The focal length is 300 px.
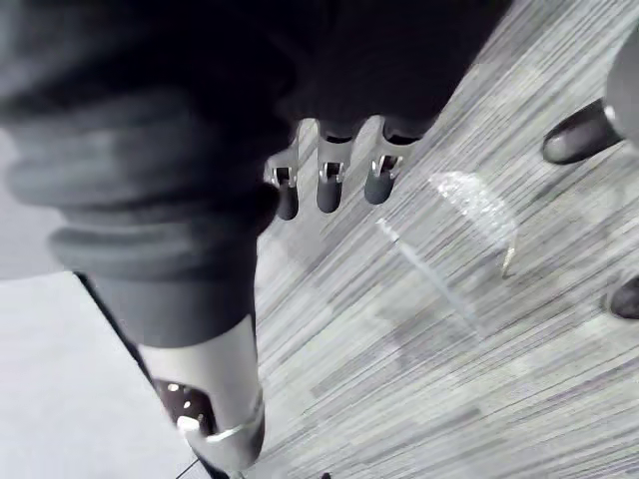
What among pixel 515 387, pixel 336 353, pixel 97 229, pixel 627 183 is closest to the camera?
pixel 97 229

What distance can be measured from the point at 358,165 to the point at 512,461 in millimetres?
693

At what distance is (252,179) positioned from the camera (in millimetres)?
59

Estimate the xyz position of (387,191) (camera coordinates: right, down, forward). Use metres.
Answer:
(0.046, -0.036, 0.183)

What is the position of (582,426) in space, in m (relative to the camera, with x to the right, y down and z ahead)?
(0.498, 0.323, 0.542)

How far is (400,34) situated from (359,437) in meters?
0.900

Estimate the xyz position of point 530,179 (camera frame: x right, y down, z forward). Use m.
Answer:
(0.373, -0.122, 0.511)

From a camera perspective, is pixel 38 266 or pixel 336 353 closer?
pixel 336 353

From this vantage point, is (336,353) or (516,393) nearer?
(516,393)

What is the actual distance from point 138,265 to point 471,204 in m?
0.612

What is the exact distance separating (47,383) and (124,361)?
0.719 ft

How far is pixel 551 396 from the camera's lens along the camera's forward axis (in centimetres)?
55.9

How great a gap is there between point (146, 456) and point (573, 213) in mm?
1264

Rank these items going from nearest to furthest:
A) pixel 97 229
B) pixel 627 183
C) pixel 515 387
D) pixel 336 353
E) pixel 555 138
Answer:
pixel 97 229
pixel 555 138
pixel 627 183
pixel 515 387
pixel 336 353

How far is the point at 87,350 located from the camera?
1.028 m

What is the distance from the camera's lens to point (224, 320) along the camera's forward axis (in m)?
0.065

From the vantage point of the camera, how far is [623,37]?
0.421m

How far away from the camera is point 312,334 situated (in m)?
0.793

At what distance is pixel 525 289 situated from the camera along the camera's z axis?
0.549 metres

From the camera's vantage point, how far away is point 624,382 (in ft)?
1.653

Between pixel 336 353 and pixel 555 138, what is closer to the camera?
pixel 555 138

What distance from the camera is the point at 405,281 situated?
0.649 metres

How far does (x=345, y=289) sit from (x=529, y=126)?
46.7cm
